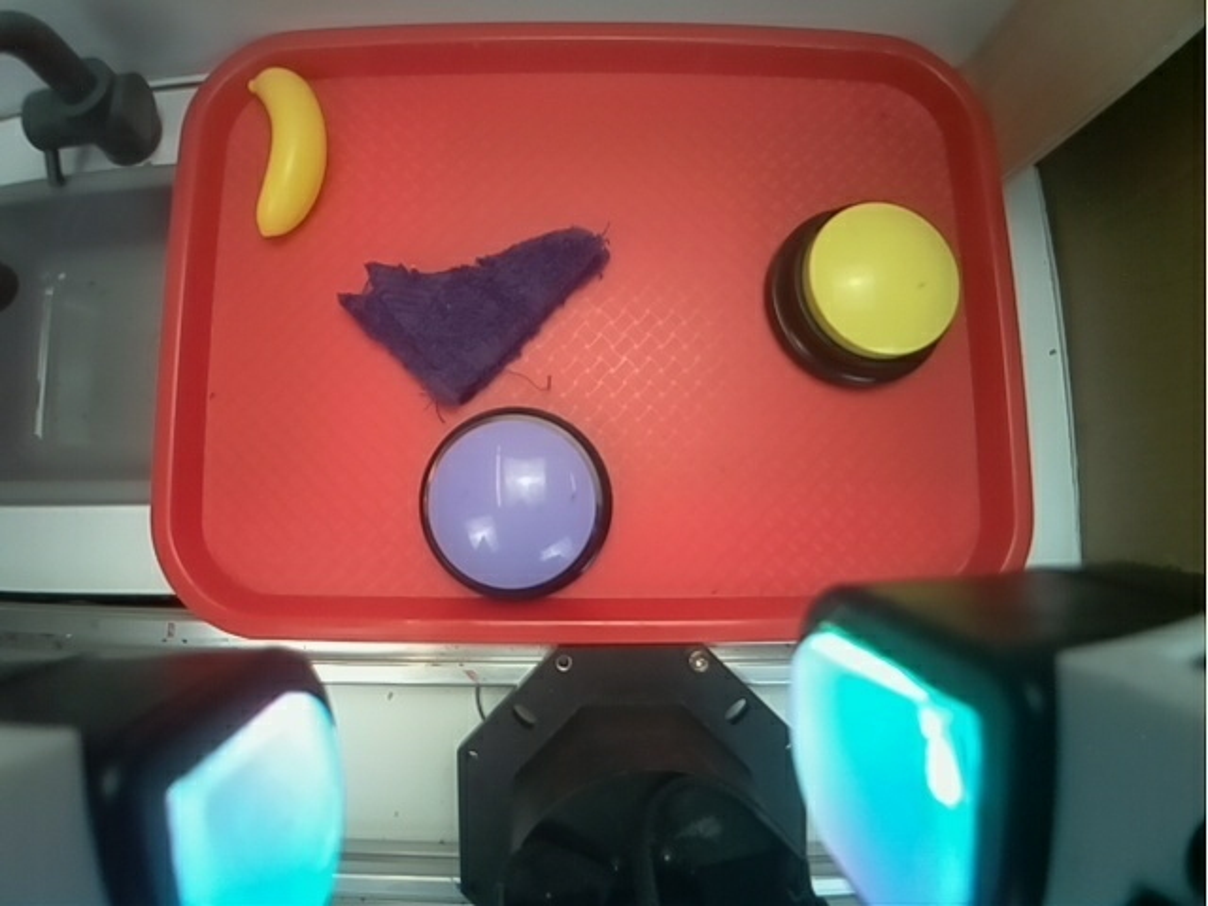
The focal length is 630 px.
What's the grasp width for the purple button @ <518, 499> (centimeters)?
7.9cm
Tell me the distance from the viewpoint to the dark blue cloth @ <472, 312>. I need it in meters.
I'd say 0.279m.
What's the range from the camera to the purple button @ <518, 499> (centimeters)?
About 25.4cm.
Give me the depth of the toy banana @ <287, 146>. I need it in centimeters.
Its depth is about 28.6cm.
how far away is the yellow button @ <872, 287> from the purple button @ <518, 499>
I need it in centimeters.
Roughly 17.7cm in a straight line.
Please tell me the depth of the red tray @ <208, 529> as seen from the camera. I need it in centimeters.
About 28.5cm.
